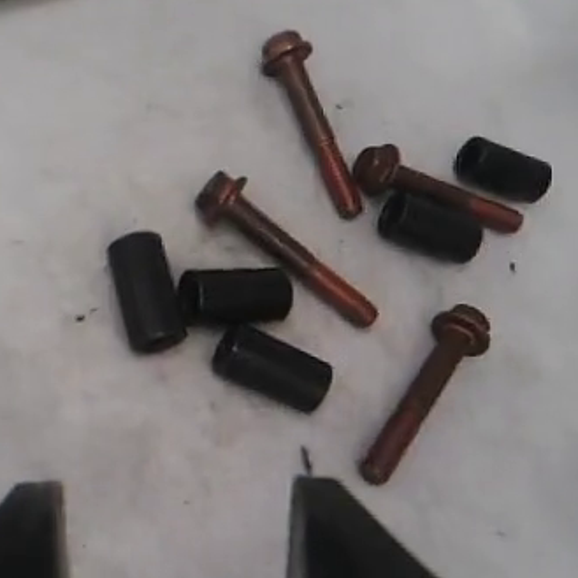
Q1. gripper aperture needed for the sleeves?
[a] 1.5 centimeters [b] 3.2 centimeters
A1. a

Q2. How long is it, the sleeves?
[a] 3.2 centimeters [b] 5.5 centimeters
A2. a

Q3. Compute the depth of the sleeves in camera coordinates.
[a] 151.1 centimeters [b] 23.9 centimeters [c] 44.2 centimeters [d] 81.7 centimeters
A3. b

